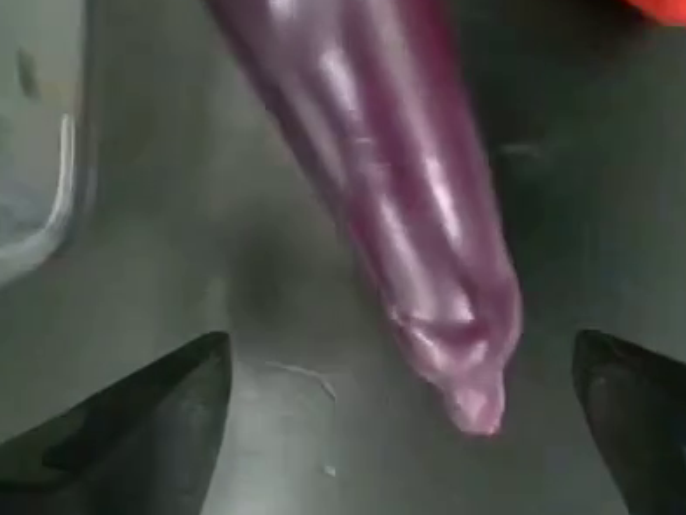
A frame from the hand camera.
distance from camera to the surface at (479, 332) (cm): 12.4
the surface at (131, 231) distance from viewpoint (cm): 15.3
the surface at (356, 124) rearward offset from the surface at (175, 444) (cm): 2.8
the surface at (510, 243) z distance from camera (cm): 14.6
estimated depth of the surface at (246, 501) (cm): 16.5
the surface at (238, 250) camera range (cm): 15.2
